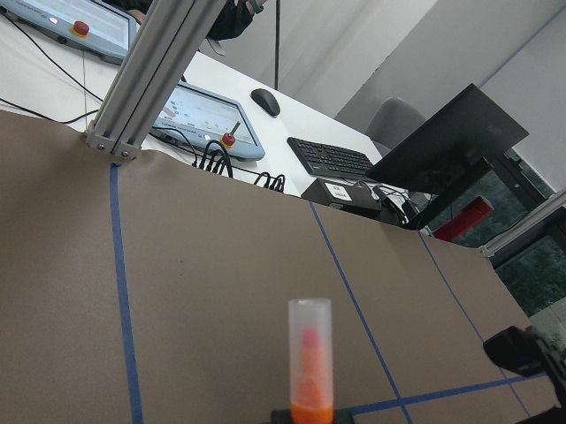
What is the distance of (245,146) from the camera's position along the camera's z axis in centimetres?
97.3

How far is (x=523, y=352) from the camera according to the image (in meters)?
0.328

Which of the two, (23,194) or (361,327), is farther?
(361,327)

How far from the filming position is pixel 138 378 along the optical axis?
1.273 feet

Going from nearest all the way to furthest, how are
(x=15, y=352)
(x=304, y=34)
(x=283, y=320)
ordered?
(x=15, y=352), (x=283, y=320), (x=304, y=34)

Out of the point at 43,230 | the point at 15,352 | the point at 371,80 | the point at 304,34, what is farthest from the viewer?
the point at 304,34

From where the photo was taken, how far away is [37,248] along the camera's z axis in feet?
1.343

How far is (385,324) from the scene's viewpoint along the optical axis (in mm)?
708

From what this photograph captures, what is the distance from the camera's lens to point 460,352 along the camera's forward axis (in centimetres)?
81.0

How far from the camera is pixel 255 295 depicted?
0.558m

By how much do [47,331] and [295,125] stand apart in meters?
1.090

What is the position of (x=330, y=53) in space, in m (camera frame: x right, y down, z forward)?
(0.292, -0.993, 2.536)

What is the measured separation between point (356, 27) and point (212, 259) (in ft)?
7.350

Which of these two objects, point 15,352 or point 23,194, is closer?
point 15,352

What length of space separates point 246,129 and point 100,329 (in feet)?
2.376

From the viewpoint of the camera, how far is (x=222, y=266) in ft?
1.823

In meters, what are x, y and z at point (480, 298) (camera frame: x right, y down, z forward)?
(0.511, 0.218, 1.061)

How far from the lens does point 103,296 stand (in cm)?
42.1

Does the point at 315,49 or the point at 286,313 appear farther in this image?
the point at 315,49

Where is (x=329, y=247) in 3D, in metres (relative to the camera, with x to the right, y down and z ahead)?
(0.086, 0.063, 0.760)

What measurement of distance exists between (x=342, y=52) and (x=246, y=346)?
2.304 metres

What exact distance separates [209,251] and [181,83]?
57.7 cm

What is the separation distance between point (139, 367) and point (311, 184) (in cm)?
70.8
